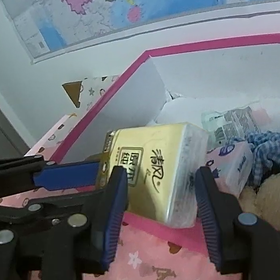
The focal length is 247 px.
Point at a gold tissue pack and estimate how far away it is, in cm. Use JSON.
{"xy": [153, 157], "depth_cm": 12.7}
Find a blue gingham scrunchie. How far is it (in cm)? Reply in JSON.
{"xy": [273, 152], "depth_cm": 19.5}
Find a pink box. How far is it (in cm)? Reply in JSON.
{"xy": [241, 39], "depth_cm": 30.0}
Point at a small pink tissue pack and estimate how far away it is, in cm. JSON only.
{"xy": [233, 164], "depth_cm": 18.2}
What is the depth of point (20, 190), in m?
0.162
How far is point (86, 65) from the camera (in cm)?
59.5
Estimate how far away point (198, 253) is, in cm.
21.9
